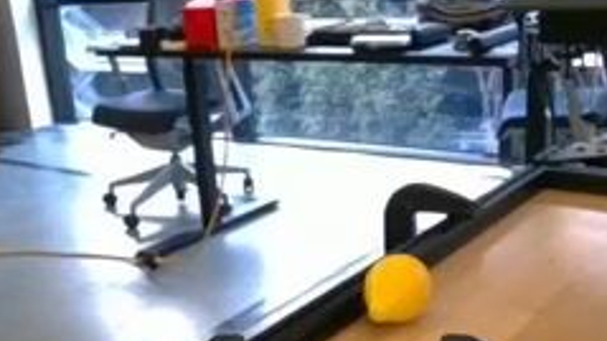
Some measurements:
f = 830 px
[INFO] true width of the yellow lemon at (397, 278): 0.04 m
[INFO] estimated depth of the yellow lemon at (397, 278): 0.52 m
